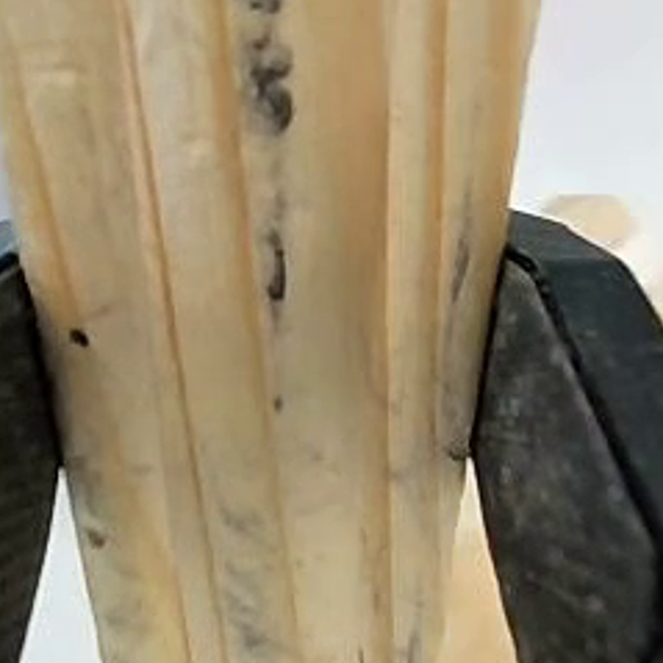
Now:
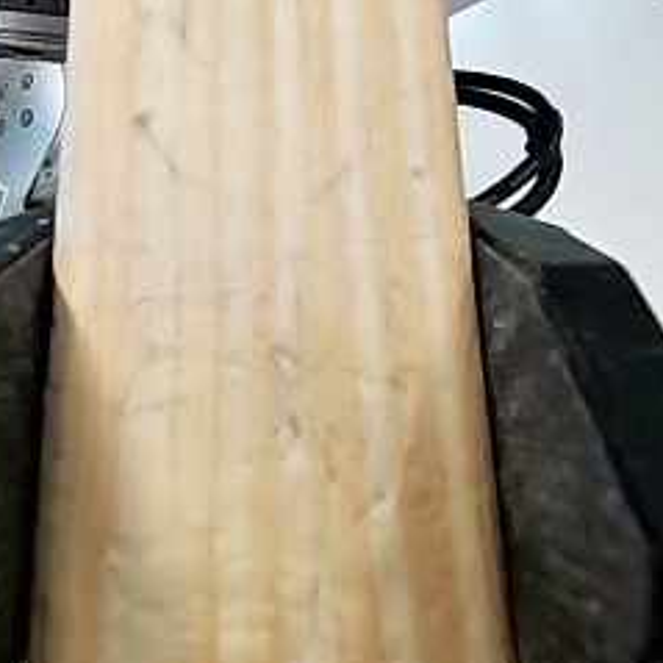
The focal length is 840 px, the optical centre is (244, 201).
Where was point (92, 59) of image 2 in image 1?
moved
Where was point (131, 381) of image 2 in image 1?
moved
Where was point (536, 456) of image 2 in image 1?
on the gripper
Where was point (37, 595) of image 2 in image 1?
on the gripper
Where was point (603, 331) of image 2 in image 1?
on the gripper
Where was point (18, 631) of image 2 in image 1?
on the gripper
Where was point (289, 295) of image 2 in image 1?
moved
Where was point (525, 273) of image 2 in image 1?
on the gripper
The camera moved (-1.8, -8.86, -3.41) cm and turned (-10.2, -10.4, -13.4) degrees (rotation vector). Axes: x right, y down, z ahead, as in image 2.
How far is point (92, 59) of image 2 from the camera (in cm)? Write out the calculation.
Match in image 1: it moved, so can't triangulate
Depth by eye ≈ 8.9 cm
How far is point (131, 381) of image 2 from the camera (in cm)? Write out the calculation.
Match in image 1: it moved, so can't triangulate
Depth by eye ≈ 7.6 cm
